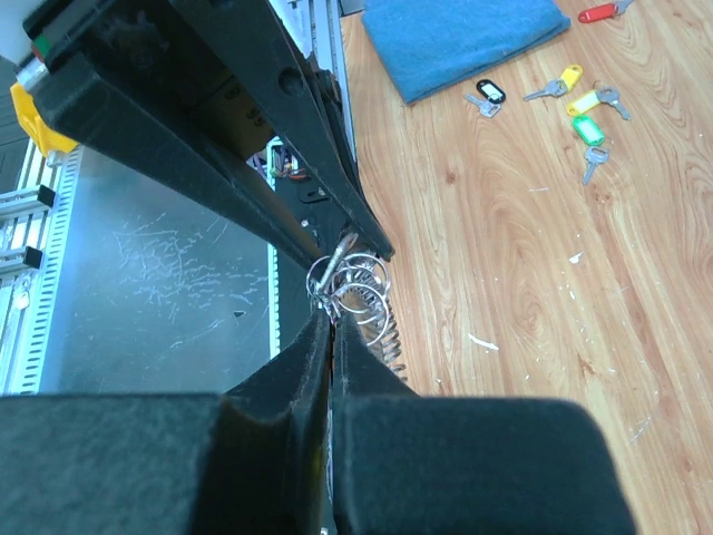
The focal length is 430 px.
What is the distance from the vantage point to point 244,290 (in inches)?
21.82

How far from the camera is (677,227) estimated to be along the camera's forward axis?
1.498ft

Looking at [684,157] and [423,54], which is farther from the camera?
[423,54]

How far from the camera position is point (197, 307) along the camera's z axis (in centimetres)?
56.2

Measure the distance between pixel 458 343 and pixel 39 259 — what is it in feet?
2.082

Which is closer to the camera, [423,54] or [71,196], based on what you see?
[423,54]

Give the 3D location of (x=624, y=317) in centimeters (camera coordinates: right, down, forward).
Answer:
(27.6, 5.3, 43.8)

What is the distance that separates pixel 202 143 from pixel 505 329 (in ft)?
1.296

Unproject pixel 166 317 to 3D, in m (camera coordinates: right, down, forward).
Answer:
(-0.246, 0.069, 0.568)

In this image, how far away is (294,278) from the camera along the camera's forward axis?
0.542 metres

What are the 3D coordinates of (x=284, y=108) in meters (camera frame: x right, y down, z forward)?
(-0.022, -0.051, 0.141)

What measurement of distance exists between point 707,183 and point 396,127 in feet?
1.198

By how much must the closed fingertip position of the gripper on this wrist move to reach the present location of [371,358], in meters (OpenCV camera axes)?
(0.011, 0.002, -0.049)

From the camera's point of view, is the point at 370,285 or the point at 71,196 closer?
the point at 370,285

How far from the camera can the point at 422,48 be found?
0.617m

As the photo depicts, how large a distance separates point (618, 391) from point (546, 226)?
0.613 ft

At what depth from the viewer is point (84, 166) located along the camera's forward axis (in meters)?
0.721

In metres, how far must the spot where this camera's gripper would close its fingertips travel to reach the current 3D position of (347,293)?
0.011

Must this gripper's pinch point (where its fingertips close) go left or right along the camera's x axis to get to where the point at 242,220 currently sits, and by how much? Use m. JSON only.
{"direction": "left", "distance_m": 0.034}

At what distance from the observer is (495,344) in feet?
1.504

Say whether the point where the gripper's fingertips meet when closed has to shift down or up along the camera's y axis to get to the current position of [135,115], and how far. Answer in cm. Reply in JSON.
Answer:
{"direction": "up", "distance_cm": 6.3}

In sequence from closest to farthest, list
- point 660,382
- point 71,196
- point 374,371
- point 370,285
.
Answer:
point 374,371 < point 370,285 < point 660,382 < point 71,196

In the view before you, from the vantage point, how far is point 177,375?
1.748ft

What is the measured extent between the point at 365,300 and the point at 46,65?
0.386 feet

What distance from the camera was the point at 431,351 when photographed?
47.2cm

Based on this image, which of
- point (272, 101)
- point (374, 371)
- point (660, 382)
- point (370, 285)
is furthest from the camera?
point (660, 382)

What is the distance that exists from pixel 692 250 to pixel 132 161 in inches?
20.62
